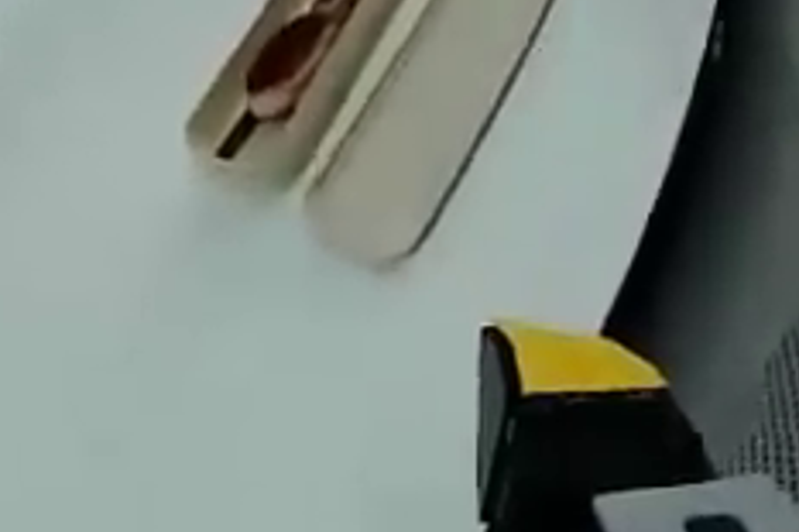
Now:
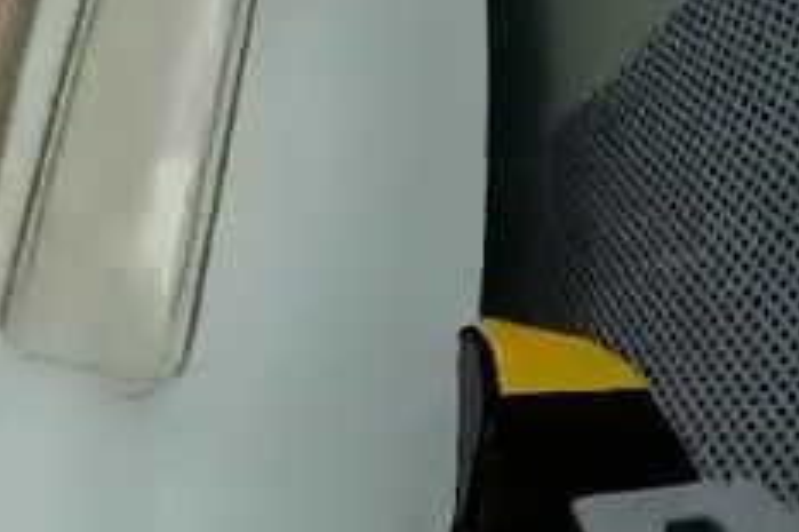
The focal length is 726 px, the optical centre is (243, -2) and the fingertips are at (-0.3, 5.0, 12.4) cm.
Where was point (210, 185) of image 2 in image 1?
[473, 138]
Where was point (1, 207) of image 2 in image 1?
[333, 130]
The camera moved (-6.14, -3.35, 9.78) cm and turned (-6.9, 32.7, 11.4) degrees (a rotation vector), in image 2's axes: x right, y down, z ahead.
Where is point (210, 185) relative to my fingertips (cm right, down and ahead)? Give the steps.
Match in image 1: (473, 138)
Lens distortion: too large to triangulate
Depth by eye ≈ 20.6 cm
Right of the camera = (x - centre x) · depth / focal length = (210 - 243) · 20.6 / 726 = -0.9 cm
Down from the camera = (y - centre y) · depth / focal length = (185 - (-2)) · 20.6 / 726 = 5.3 cm
Offset = (right, down, depth) - fingertips = (-0.9, 5.3, 20.6) - (-0.3, 5.0, 12.4) = (-0.6, 0.3, 8.2) cm
Would the fingertips close on that exact spot? no
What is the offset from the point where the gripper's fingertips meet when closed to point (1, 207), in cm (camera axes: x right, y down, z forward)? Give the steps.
Match in image 1: (333, 130)
Lens distortion: too large to triangulate
Depth by eye ≈ 20.5 cm
Right of the camera ≈ -7.3 cm
Down from the camera ≈ 6.3 cm
Offset = (right, down, depth) - fingertips = (-7.3, 6.3, 20.5) - (-0.3, 5.0, 12.4) = (-7.0, 1.3, 8.1) cm
Would the fingertips close on that exact spot? no
